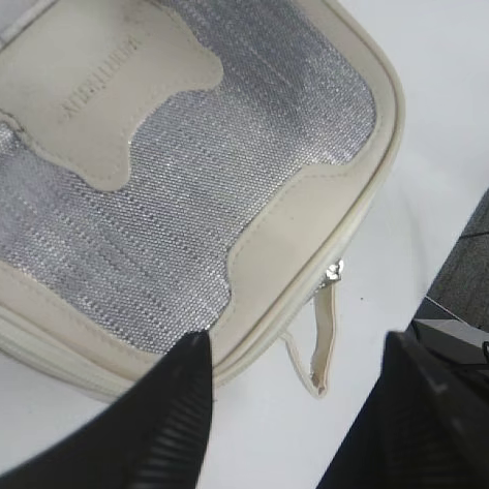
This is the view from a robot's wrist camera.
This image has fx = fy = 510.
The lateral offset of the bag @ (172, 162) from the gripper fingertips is 45 millimetres to the left.
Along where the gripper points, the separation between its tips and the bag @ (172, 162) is 83 millimetres.
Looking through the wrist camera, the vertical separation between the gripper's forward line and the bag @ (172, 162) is 32 millimetres up.
